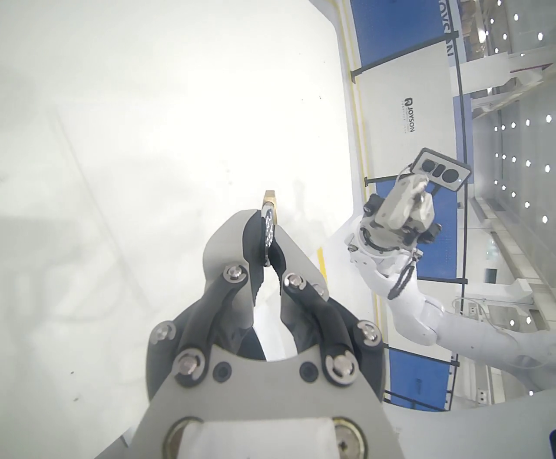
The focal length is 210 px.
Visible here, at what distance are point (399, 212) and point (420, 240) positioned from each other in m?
0.077

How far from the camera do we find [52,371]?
0.499 ft

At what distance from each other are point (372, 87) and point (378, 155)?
0.874 metres

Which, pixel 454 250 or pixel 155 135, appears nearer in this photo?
pixel 155 135

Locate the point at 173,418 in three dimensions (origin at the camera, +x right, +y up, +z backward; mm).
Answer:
(-25, -49, -51)

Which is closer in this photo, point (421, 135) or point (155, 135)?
point (155, 135)

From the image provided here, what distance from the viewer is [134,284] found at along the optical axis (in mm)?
203

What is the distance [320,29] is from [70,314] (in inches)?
30.00

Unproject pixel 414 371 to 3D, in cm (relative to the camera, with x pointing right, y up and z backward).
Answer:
(258.8, -255.7, -353.6)

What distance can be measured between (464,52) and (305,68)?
4996 millimetres

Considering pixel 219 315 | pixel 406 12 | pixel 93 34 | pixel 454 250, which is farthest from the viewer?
pixel 454 250

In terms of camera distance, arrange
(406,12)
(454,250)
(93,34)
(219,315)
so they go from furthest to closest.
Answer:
(454,250)
(406,12)
(93,34)
(219,315)

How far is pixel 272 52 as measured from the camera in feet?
1.209

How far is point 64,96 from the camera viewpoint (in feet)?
0.510

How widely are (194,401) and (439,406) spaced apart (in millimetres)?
5563

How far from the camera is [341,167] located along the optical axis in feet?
2.134

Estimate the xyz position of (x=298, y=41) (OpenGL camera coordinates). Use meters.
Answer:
(0.062, 0.412, -0.438)

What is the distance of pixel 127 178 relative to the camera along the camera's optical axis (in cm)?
19.7

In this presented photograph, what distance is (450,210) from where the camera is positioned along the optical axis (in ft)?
8.312

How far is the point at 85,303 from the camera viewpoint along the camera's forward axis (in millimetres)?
172

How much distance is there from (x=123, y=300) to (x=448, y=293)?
3871 millimetres

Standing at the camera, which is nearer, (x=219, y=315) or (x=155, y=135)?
(x=219, y=315)

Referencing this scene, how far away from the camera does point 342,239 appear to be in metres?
2.388
